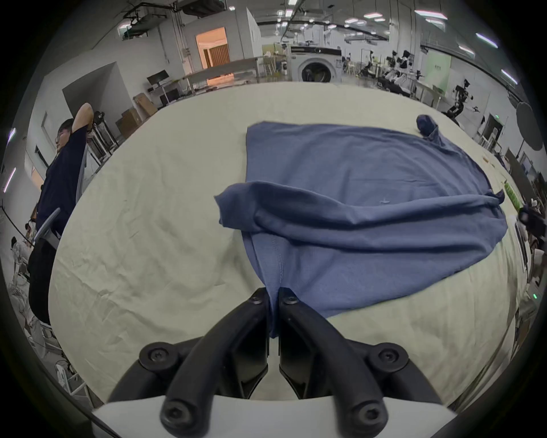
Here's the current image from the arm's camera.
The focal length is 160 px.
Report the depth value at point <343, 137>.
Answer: It's roughly 27.3 centimeters from the lens.
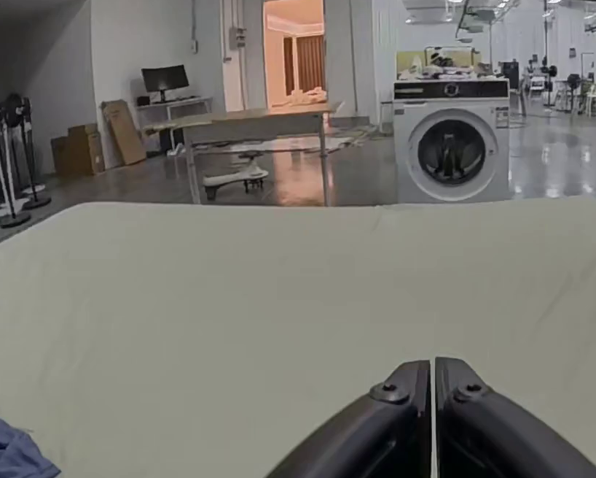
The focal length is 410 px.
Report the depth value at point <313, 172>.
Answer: It's roughly 419.1 centimeters from the lens.
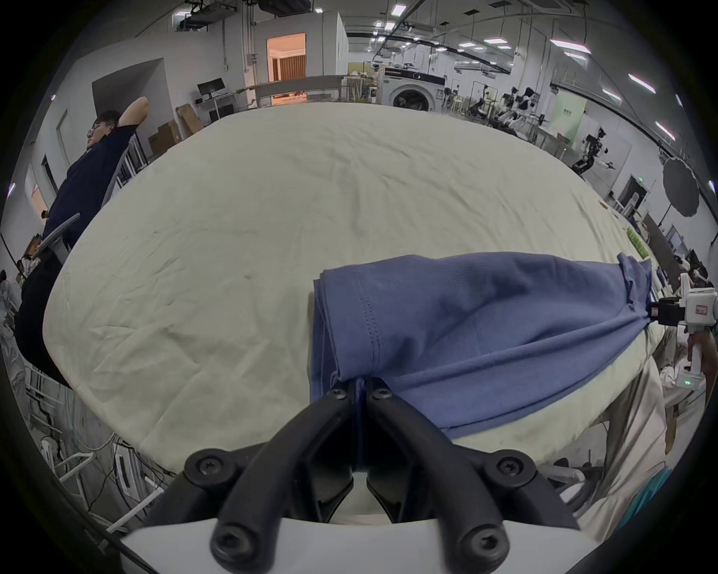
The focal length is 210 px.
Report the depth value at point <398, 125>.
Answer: It's roughly 43.1 centimeters from the lens.
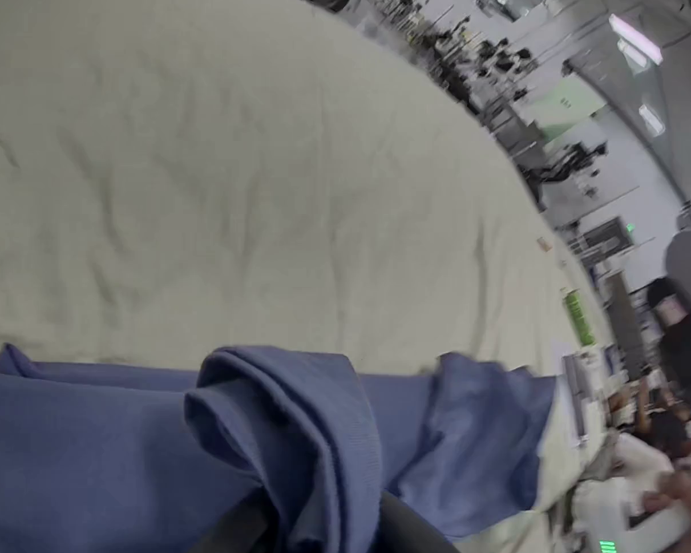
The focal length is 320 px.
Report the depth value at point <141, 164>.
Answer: It's roughly 17.4 centimeters from the lens.
